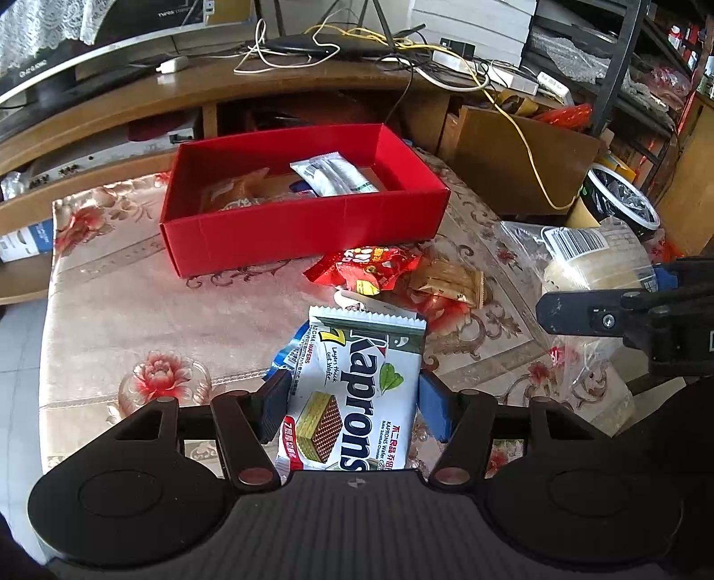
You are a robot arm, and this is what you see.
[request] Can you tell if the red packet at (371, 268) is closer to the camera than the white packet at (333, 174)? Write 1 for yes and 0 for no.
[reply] 1
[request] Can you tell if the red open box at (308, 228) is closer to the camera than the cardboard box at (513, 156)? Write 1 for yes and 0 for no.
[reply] 1
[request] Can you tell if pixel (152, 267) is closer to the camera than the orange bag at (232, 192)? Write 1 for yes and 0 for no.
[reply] 1
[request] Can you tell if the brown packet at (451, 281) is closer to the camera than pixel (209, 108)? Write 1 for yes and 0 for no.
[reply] 1
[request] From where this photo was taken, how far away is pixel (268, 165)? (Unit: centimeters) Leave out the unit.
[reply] 41.5
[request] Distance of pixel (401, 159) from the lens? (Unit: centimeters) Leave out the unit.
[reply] 39.7
